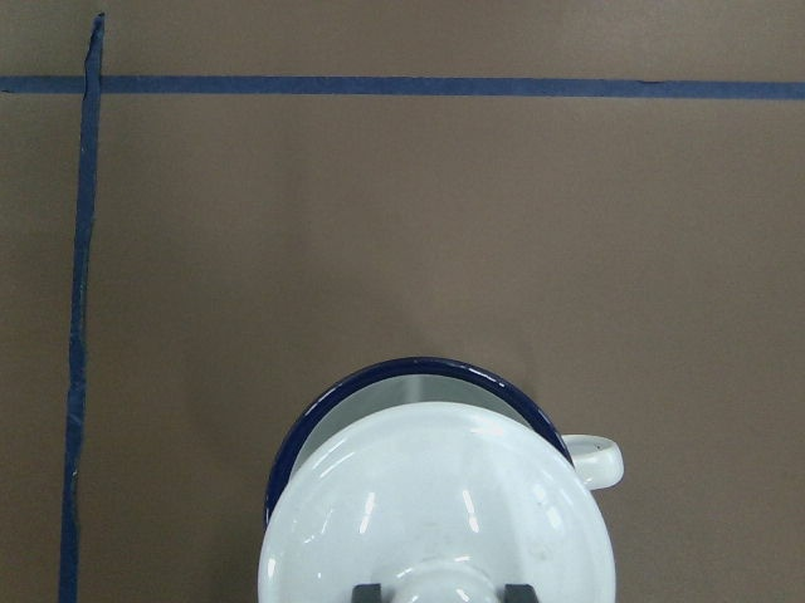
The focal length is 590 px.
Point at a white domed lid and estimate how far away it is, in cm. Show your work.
Pixel: (491, 474)
Opposite edges: (278, 502), (594, 502)
Apparent size = 594 - 278 = 316 px
True size ~ 9.4 cm
Distance from the camera = focal length * true size / apparent size = 590 * 9.4 / 316 = 17.6 cm
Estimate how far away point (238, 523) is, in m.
0.299
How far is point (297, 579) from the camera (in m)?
0.169
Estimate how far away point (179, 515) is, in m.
0.299
